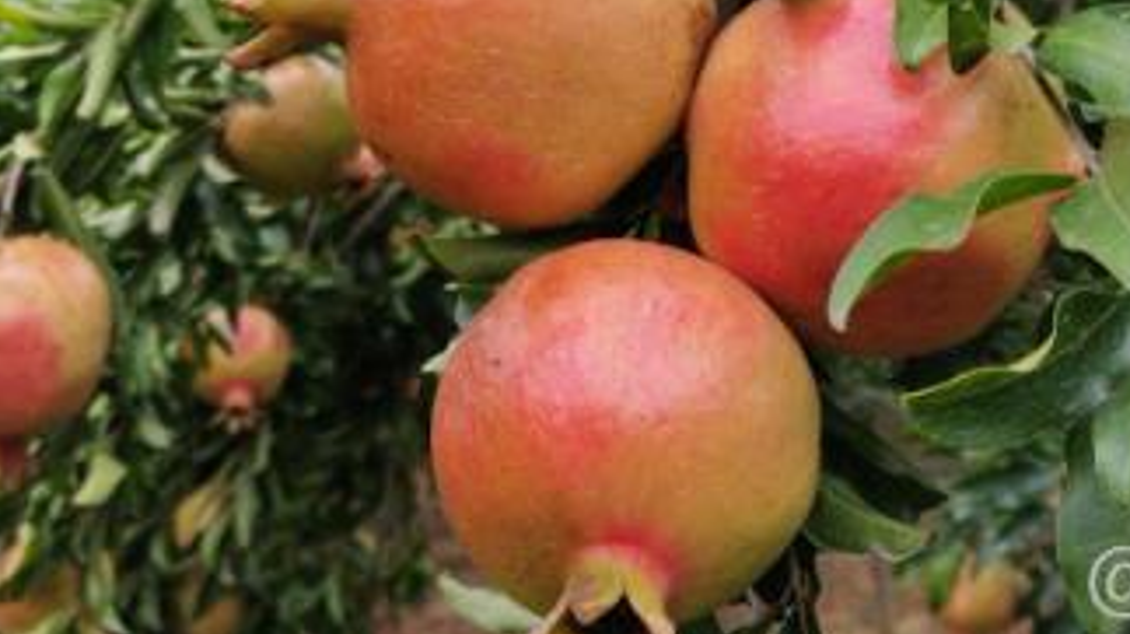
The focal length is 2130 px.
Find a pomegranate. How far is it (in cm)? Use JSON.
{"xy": [624, 457], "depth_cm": 44.2}
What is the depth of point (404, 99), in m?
0.487
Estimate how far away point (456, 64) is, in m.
0.479
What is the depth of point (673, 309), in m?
0.456
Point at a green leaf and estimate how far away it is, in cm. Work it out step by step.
Location: (928, 229)
Edges: (830, 285), (1068, 176)
Size in the image = sqrt((1068 - 830)^2 + (285 - 176)^2) = 262 px
Actual size: about 5.3 cm
Depth = focal length * actual size / size in the image = 2130 * 5.3 / 262 = 43.1 cm
